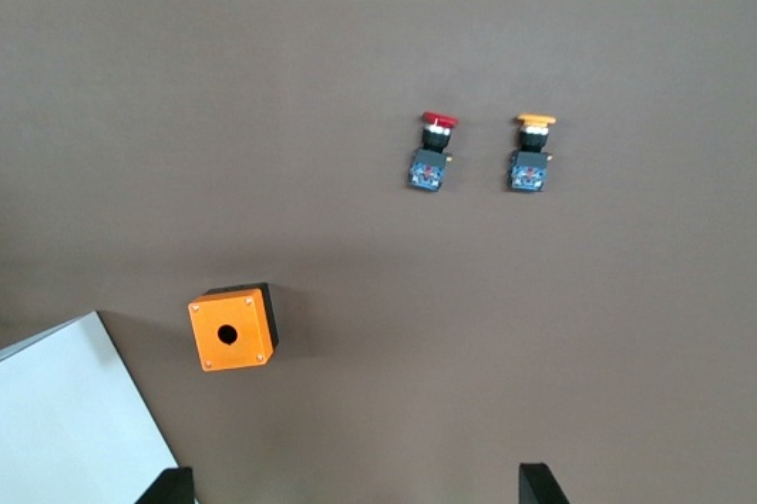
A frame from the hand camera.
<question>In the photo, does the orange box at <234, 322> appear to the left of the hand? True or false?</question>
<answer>true</answer>
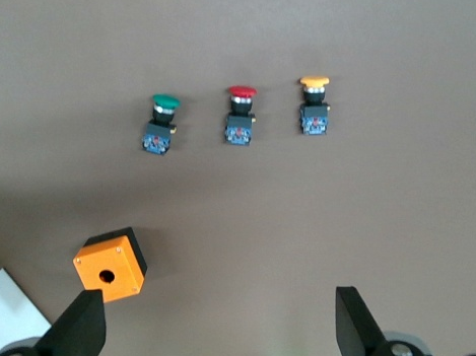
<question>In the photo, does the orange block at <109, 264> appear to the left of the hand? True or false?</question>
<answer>true</answer>
